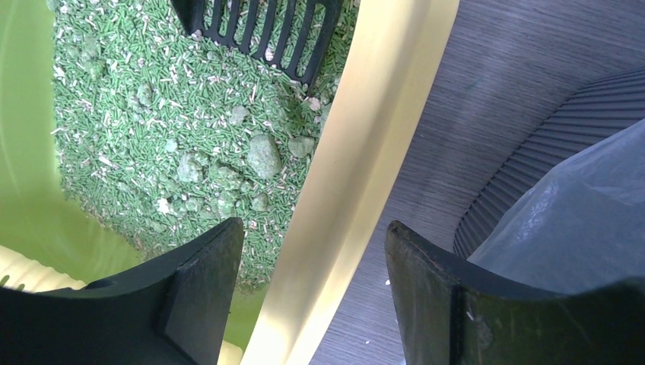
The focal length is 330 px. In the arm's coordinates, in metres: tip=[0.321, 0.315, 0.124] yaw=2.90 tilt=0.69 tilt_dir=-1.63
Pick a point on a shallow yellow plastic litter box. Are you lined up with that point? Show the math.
Shallow yellow plastic litter box: at (50, 235)
Spot straight below the gripper: (311, 226)
Offset right in the image ~ -0.242 m
Offset up in the image ~ -0.049 m
Image right, in the arm's axes = (cos(yaw), sin(yaw)) = (cos(2.90), sin(2.90)) = (-0.971, 0.239)
Image up, in the arm's axes = (-sin(yaw), cos(yaw)) = (-0.239, -0.971)
Move = offset right * image right + offset up * image up = -0.242 * (-0.971, 0.239) + (-0.049) * (-0.239, -0.971) = (0.247, -0.010) m
New position = tip + move = (0.321, 0.315) + (0.247, -0.010) = (0.568, 0.305) m
Length of the move = sqrt(0.247**2 + (-0.010)**2) = 0.247 m
Lined up (within 0.02 m)? 0.247 >= 0.02, so no
